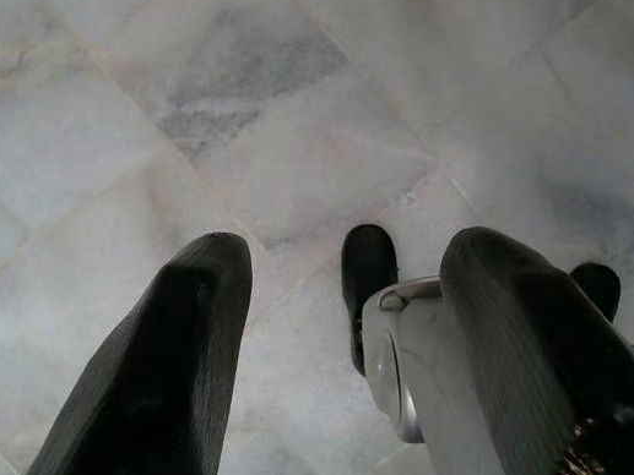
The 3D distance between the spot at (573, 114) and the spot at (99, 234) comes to 65.4 cm.
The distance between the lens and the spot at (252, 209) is 66.7 cm.
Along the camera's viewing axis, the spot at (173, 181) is 66.9 cm out.
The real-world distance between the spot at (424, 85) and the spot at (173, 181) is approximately 36.0 cm.
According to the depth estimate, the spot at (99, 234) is 67.7 cm from the camera.
